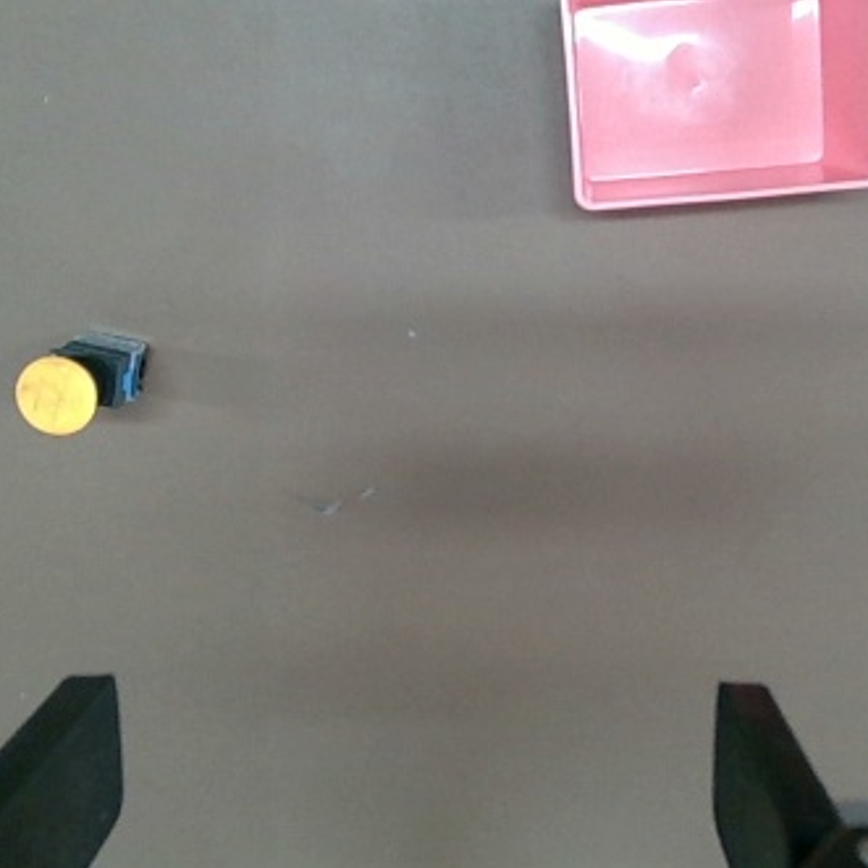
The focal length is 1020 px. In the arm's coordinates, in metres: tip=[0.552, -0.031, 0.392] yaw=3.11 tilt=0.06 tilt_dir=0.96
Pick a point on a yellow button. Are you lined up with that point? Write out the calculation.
Yellow button: at (53, 389)
Going straight down, the gripper lands at: (490, 330)
Offset right in the image ≈ -0.210 m
Offset up in the image ≈ -0.015 m
Image right, in the arm's axes = (cos(yaw), sin(yaw)) = (cos(3.11), sin(3.11)) = (-1.000, 0.032)
Image up, in the arm's axes = (-sin(yaw), cos(yaw)) = (-0.032, -1.000)
Move = offset right * image right + offset up * image up = -0.210 * (-1.000, 0.032) + (-0.015) * (-0.032, -1.000) = (0.210, 0.008) m
Target = tip + move = (0.552, -0.031) + (0.210, 0.008) = (0.762, -0.023) m
Distance to move = sqrt(0.210^2 + 0.008^2) = 0.210 m
Lined up (within 0.02 m)? 0.210 >= 0.02, so no
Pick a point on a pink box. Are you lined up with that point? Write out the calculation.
Pink box: at (725, 72)
Going straight down, the gripper lands at: (490, 330)
Offset right in the image ≈ 0.123 m
Offset up in the image ≈ 0.135 m
Image right, in the arm's axes = (cos(yaw), sin(yaw)) = (cos(3.11), sin(3.11)) = (-1.000, 0.032)
Image up, in the arm's axes = (-sin(yaw), cos(yaw)) = (-0.032, -1.000)
Move = offset right * image right + offset up * image up = 0.123 * (-1.000, 0.032) + 0.135 * (-0.032, -1.000) = (-0.127, -0.131) m
Target = tip + move = (0.552, -0.031) + (-0.127, -0.131) = (0.425, -0.162) m
Distance to move = sqrt((-0.127)^2 + (-0.131)^2) = 0.182 m
Lined up (within 0.02 m)? 0.182 >= 0.02, so no
